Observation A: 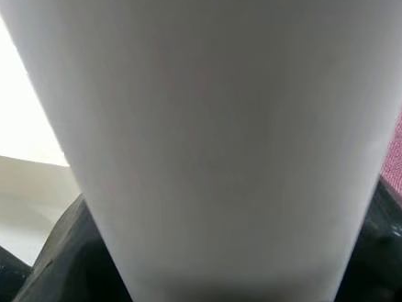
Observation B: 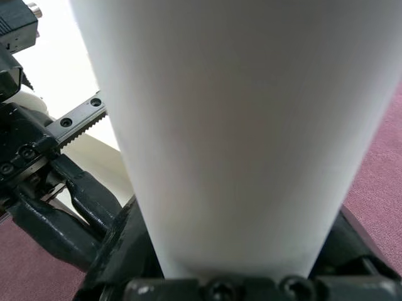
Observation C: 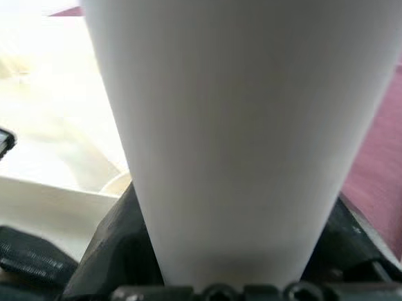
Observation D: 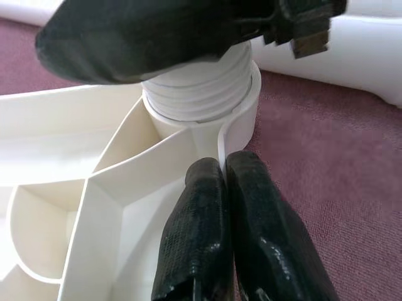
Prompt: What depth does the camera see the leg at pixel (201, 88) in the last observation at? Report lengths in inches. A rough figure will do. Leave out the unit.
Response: 4

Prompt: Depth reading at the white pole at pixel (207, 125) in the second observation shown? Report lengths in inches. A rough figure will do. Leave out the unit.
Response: 2

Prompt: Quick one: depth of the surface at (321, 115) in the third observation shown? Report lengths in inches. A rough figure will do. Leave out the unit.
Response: 2

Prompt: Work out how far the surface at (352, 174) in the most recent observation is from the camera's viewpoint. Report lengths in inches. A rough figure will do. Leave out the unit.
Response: 5

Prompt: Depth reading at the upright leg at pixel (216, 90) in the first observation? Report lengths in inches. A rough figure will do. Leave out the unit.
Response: 2

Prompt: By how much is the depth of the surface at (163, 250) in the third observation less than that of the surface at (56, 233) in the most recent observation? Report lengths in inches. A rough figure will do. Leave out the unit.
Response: 3

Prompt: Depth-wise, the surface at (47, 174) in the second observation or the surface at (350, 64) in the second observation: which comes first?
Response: surface at (350, 64) in the second observation

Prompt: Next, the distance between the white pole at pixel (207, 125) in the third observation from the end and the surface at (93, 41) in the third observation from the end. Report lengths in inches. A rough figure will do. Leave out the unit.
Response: 1

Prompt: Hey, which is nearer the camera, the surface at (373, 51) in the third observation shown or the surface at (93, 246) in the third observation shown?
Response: surface at (373, 51) in the third observation shown

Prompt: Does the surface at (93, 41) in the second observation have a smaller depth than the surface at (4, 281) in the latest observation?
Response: yes

